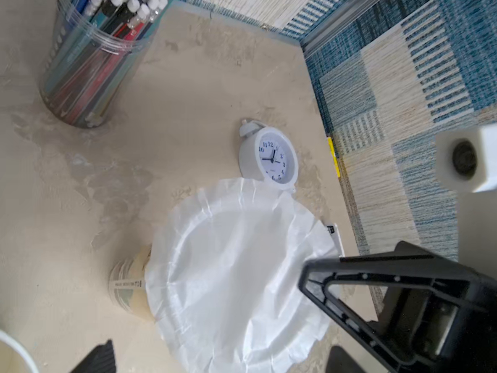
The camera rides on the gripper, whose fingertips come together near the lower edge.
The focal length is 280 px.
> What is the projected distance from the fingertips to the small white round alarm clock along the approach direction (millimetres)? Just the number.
408
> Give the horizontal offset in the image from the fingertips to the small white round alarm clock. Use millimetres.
right: 88
